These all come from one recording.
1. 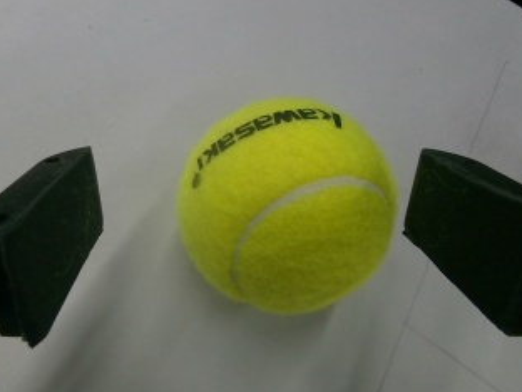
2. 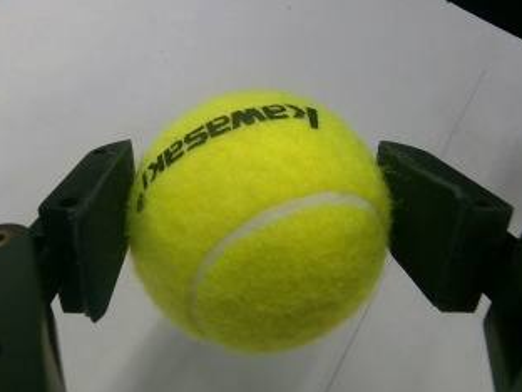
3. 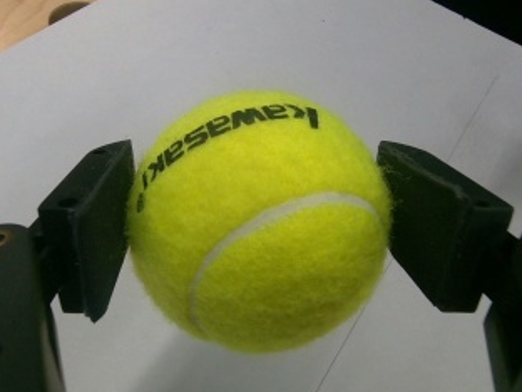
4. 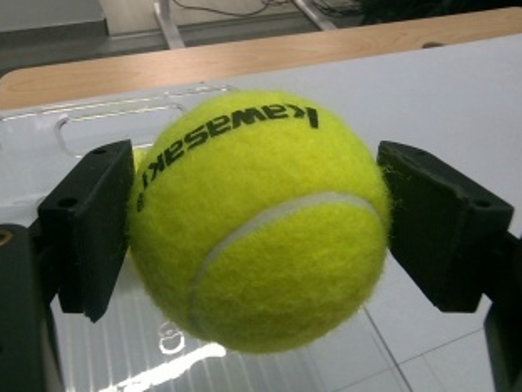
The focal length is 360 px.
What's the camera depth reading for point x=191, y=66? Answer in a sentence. The camera sees point x=191, y=66 at a depth of 42.6 centimeters.
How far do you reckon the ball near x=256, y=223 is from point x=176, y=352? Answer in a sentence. The ball near x=256, y=223 and point x=176, y=352 are 16.1 centimeters apart.
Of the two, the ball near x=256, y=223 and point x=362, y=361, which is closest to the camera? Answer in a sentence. Of the ball near x=256, y=223 and point x=362, y=361, nearest the camera position is the ball near x=256, y=223.
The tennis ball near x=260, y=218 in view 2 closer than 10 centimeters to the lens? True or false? True
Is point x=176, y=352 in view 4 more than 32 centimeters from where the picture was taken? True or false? False
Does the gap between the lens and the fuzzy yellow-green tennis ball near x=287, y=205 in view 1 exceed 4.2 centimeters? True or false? True
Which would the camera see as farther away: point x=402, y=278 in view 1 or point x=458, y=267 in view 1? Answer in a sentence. Given point x=402, y=278 in view 1 and point x=458, y=267 in view 1, the farther one from the lens is point x=402, y=278 in view 1.
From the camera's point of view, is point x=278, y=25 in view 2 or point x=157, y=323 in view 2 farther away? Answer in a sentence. Of the two, point x=157, y=323 in view 2 and point x=278, y=25 in view 2, the farther is point x=278, y=25 in view 2.
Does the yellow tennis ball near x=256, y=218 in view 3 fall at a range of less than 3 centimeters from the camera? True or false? False
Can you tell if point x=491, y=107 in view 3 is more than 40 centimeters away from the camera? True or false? False
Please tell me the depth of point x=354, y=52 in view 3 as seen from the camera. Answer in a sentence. The depth of point x=354, y=52 in view 3 is 31.8 centimeters.
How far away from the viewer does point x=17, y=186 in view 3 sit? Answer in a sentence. Along the camera's viewing axis, point x=17, y=186 in view 3 is 20.1 centimeters out.
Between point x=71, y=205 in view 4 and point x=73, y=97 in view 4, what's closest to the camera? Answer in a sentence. Looking at point x=71, y=205 in view 4 and point x=73, y=97 in view 4, the camera sits closer to point x=71, y=205 in view 4.
